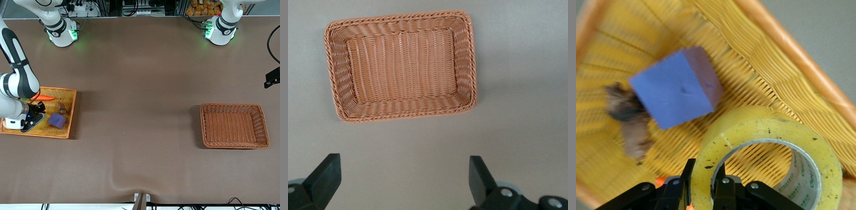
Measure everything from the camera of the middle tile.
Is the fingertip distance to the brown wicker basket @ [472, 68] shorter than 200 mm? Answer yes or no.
no
